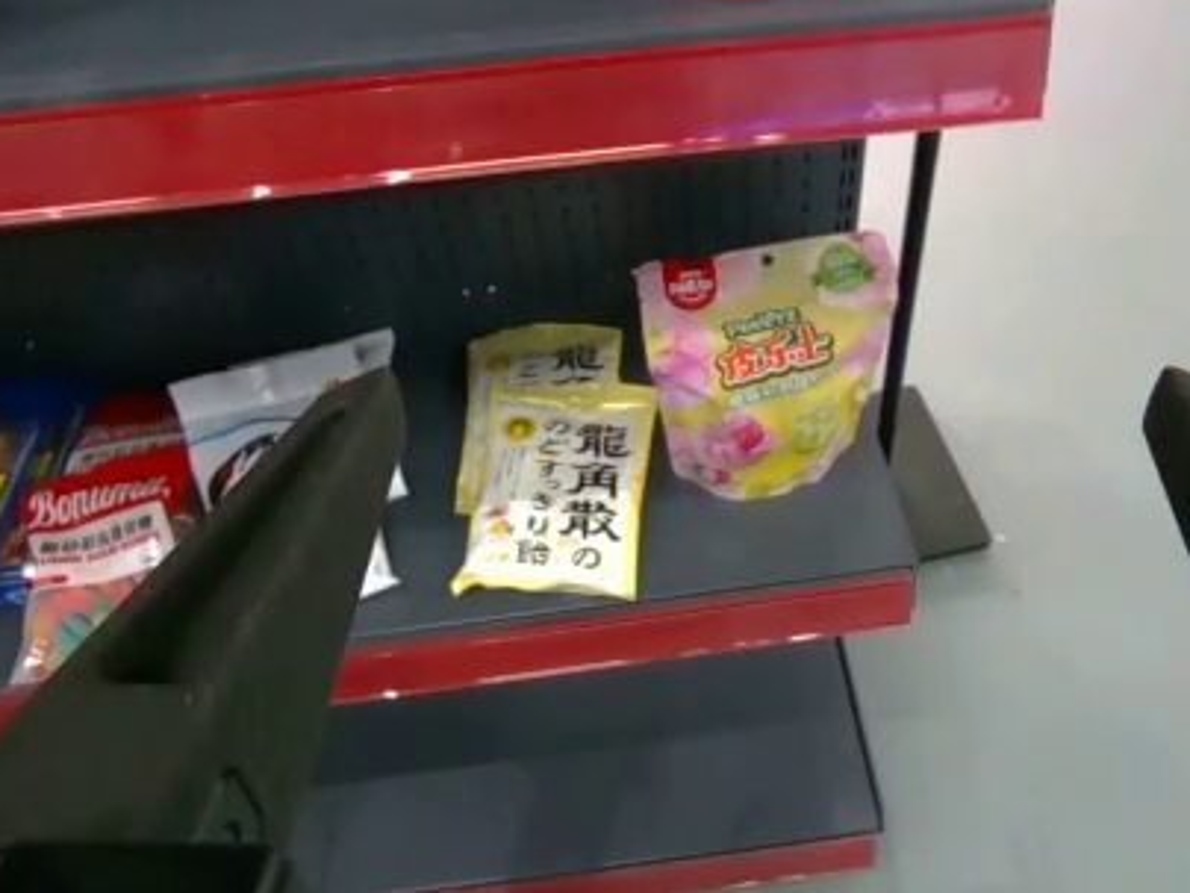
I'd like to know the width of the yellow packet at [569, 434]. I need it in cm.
About 11.9 centimetres.
